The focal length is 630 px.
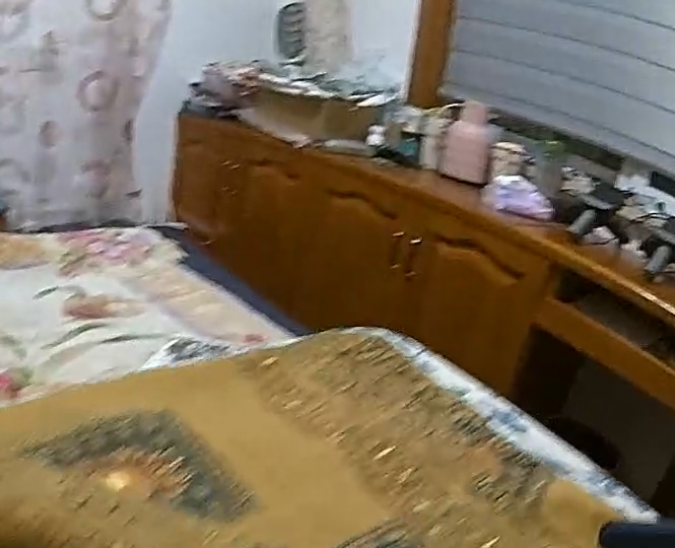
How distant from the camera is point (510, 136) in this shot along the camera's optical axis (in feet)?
5.881

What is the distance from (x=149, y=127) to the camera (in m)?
2.194

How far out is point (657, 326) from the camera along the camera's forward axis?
1.243 metres

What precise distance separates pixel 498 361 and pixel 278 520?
46.65 inches

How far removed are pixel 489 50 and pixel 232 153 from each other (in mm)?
913

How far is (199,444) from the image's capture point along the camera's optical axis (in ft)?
1.090

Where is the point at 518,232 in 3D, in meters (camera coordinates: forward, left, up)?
(1.369, -0.406, 0.107)

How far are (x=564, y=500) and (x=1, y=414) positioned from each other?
1.094ft

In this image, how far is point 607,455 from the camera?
157.6 cm

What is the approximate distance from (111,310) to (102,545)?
3.174 ft

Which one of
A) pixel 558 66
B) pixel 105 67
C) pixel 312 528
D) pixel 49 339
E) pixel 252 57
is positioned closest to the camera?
pixel 312 528

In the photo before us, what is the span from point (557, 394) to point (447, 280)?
0.448m

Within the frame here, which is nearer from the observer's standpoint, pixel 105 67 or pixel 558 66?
pixel 558 66

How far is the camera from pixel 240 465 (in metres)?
0.325

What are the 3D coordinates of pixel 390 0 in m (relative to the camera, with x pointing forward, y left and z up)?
(2.020, -0.227, 0.950)

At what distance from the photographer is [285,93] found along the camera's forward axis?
184.3 cm

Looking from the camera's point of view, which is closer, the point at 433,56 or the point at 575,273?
the point at 575,273

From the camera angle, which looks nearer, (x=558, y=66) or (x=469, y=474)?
(x=469, y=474)

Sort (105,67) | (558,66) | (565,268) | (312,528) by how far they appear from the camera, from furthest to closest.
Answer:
(105,67), (558,66), (565,268), (312,528)

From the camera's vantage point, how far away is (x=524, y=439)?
0.443 meters

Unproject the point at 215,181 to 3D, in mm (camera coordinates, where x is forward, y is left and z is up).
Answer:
(2146, 407, 330)

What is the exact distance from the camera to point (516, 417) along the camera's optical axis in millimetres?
472

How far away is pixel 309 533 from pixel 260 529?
0.025m
